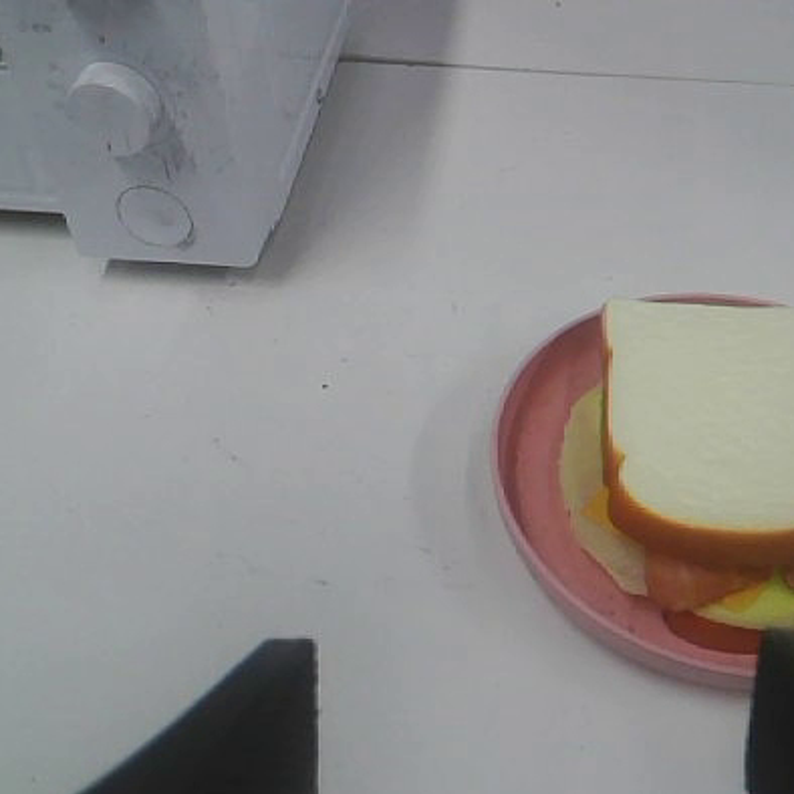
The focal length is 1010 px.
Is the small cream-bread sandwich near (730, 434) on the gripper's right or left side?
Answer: right
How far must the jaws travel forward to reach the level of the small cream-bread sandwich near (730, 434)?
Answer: roughly 0.275 m
